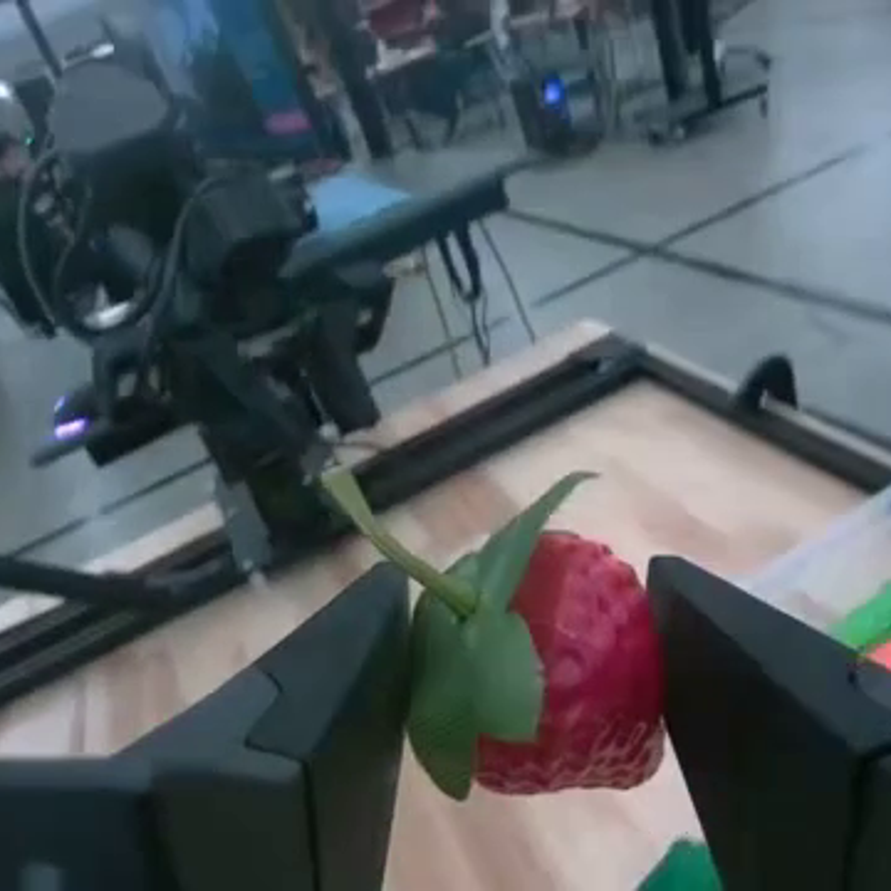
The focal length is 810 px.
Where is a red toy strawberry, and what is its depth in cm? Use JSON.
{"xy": [535, 642], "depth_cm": 9.2}
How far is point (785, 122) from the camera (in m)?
4.330
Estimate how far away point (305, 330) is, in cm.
46.9
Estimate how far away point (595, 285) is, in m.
3.340
